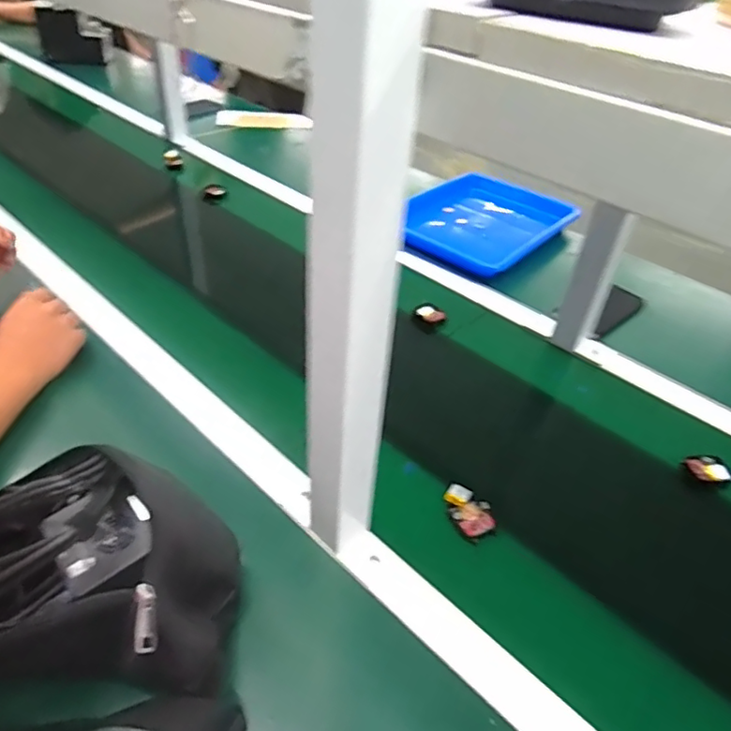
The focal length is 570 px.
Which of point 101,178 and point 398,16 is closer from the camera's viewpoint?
point 398,16

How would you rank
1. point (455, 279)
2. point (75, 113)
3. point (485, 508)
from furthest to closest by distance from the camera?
1. point (75, 113)
2. point (455, 279)
3. point (485, 508)

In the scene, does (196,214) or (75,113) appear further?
(75,113)

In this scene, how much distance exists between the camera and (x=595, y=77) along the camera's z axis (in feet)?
0.748

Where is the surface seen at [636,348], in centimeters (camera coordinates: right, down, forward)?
(43.5, -2.8, 90.9)

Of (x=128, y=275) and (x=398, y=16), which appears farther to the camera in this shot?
(x=128, y=275)

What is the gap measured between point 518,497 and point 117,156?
6.928ft

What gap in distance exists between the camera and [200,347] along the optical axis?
1.501m

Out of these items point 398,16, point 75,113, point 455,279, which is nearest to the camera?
point 398,16

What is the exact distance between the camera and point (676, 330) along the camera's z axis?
87.0 centimetres

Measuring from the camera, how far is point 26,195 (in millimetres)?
1145

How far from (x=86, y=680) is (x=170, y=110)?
1121mm

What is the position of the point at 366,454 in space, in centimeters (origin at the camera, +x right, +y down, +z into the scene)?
(0.1, 7.0, 44.7)

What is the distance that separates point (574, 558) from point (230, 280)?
1.075m

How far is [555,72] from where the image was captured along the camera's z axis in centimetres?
23.9

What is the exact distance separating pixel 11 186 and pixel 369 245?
110.2 centimetres

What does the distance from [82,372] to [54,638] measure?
1.202 ft

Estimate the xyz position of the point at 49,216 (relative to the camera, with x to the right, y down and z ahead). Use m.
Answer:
(-0.662, -0.313, 1.186)

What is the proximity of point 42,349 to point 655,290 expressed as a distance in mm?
860

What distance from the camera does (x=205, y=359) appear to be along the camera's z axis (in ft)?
4.976

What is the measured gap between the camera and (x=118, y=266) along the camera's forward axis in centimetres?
131.8

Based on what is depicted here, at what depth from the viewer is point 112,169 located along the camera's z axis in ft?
7.472

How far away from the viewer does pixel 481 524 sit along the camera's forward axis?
53.4 centimetres
